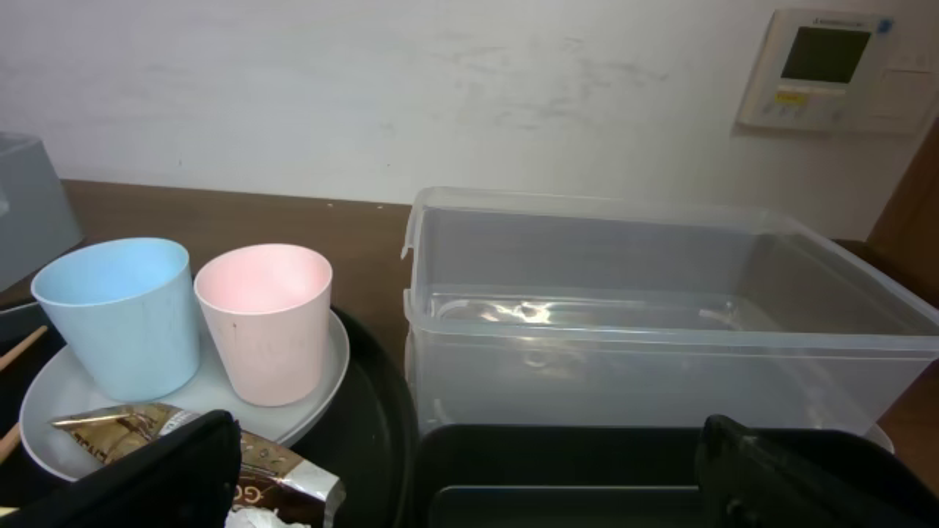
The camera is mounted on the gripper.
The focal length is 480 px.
[request] How much jaw opening does the cups located at (264, 323) require?
[reply] That'd be about 0.063 m.
[request] Estimate the camera's range to the thermostat panel located at (829, 66).
[reply] I'd say 0.531 m.
[request] Out of the wrapper located at (272, 473) and the cups located at (264, 323), which is closer in?
[reply] The wrapper is nearer.
[request] What's the biggest dimension of the cups located at (264, 323)?
[reply] Best guess, 0.099 m.
